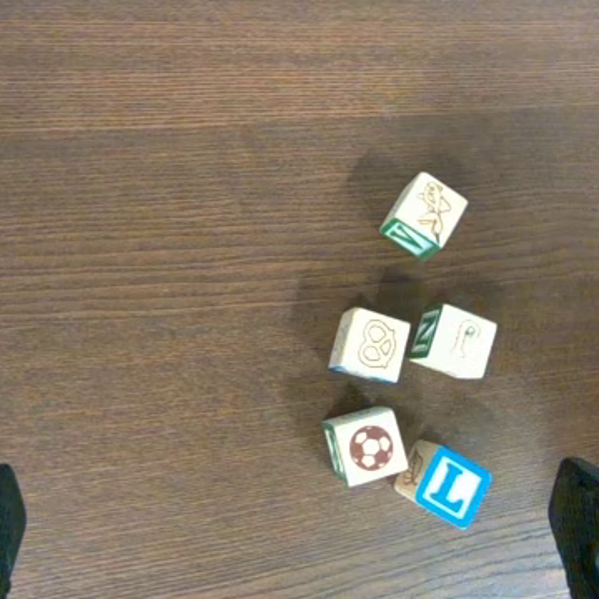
Looking down the gripper's axis, how far ahead of the tips is the blue-and-white-topped block near (443,481)?
About 12.3 centimeters
do i go right to grab the blue-and-white-topped block near (443,481)?
Yes
